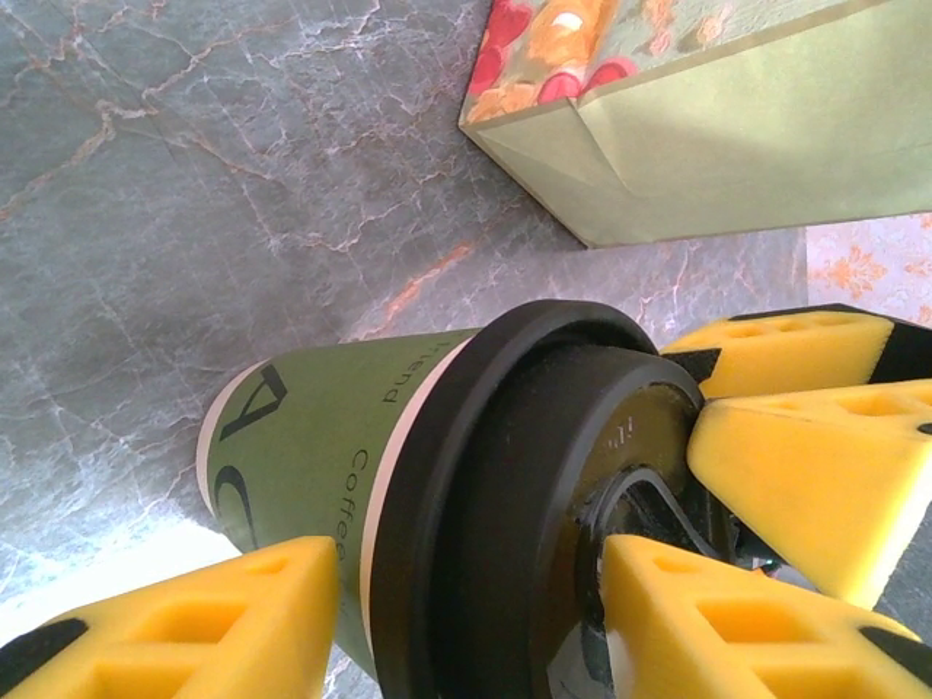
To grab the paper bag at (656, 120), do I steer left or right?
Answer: right
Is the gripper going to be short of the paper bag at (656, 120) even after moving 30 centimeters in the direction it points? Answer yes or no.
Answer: no
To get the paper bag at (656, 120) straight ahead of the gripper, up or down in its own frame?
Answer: up
